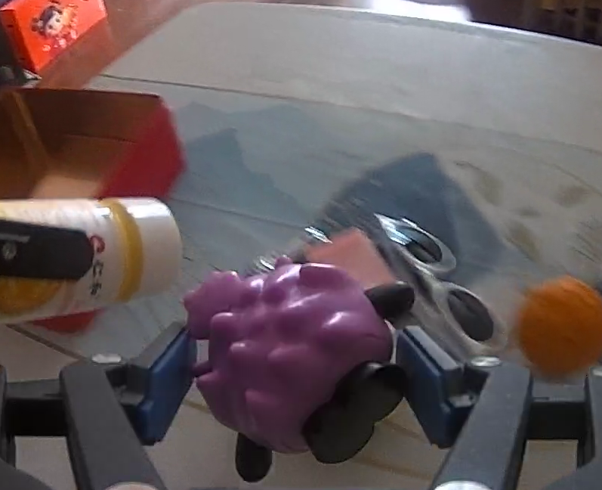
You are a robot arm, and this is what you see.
closest to lens, the spot at x=331, y=367 or the spot at x=485, y=11: The spot at x=331, y=367
range to the spot at x=40, y=96: 451 mm
camera depth of the spot at x=486, y=254: 364 mm
the spot at x=301, y=369 distance to camera: 118 mm
real distance the spot at x=331, y=367 to the spot at x=40, y=96: 437 mm
